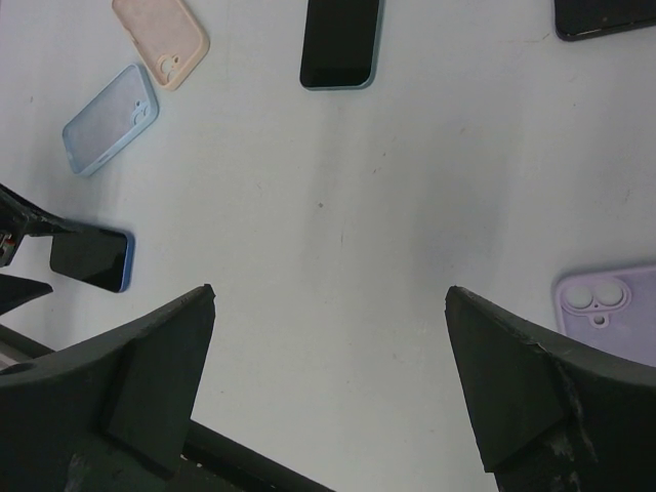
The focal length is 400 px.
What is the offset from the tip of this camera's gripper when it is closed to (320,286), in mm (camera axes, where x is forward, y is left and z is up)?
(211, 10, -17)

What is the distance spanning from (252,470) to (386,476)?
0.465ft

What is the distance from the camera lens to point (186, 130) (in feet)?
1.406

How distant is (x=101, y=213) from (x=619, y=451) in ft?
1.769

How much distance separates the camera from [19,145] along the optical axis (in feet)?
1.838

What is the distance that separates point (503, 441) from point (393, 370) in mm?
239

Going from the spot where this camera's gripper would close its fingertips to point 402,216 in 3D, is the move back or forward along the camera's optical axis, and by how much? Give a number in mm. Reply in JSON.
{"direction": "forward", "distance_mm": 180}

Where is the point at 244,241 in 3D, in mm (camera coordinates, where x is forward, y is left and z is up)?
(395, 87, 7)

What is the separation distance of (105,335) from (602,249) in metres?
0.296

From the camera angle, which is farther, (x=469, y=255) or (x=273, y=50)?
(x=273, y=50)

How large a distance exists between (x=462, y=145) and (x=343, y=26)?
0.488 feet

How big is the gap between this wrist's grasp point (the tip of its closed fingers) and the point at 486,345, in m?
0.060

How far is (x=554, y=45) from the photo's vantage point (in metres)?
0.283

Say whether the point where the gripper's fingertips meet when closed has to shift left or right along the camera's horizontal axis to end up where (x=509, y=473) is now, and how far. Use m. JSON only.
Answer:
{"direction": "right", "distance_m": 0.044}

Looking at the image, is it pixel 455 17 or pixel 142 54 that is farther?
pixel 142 54

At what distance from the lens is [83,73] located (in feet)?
1.646

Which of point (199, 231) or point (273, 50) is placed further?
point (199, 231)

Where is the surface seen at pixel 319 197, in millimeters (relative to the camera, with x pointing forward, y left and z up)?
(361, 12, 46)

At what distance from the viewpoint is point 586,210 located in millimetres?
275

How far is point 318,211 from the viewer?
1.186 ft

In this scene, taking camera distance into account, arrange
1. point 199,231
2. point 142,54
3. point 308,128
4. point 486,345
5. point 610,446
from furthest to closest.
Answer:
point 142,54
point 199,231
point 308,128
point 486,345
point 610,446

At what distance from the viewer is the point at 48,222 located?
41.0 cm

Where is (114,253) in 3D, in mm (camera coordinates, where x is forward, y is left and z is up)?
(467, 256, -6)

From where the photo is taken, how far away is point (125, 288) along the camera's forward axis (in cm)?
46.5

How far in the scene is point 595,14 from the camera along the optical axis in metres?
0.266

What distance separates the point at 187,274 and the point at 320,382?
184mm

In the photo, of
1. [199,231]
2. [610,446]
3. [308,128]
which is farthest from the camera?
[199,231]
